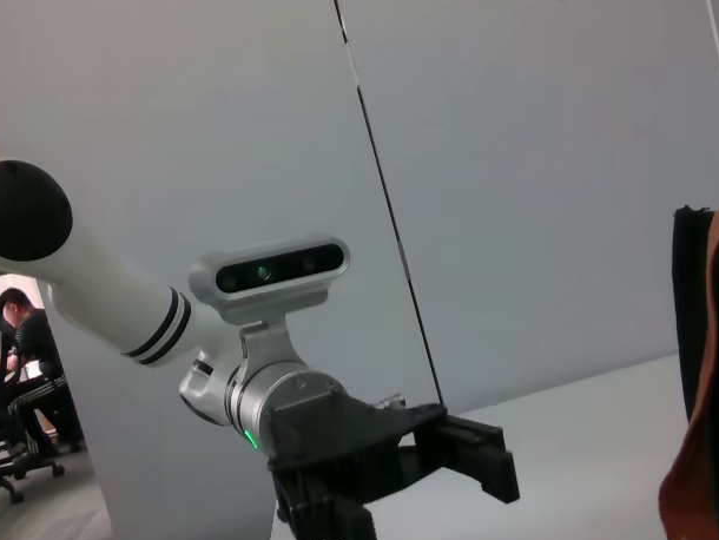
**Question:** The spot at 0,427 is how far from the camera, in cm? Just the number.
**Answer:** 278.1

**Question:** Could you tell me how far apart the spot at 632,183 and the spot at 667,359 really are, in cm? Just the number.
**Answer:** 20.5

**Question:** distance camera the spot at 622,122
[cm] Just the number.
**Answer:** 78.4

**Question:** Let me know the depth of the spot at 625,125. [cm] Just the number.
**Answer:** 78.4

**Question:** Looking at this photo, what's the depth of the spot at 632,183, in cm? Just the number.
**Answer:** 79.1

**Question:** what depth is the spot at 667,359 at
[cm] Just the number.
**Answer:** 81.5

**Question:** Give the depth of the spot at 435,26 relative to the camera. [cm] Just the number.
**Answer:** 77.4

